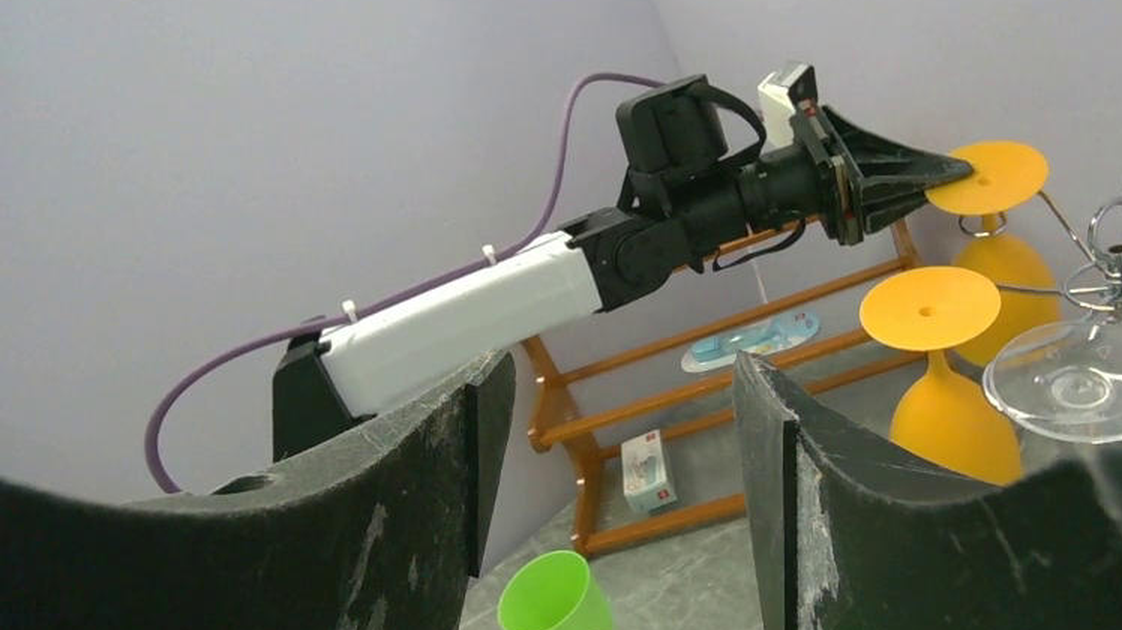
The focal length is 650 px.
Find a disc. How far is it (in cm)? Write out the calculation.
Position in the image: (933, 305)
Opposite edges: (860, 309), (999, 309)
Apparent span = 999 - 860 = 139 px
True span ≈ 7.4 cm
Distance = focal length * true span / apparent span = 650 * 7.4 / 139 = 34.6 cm
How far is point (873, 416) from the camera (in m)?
0.787
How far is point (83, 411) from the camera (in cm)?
60.5
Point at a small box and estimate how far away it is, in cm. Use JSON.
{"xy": [647, 473], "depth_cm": 80.5}
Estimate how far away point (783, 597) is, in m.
0.093
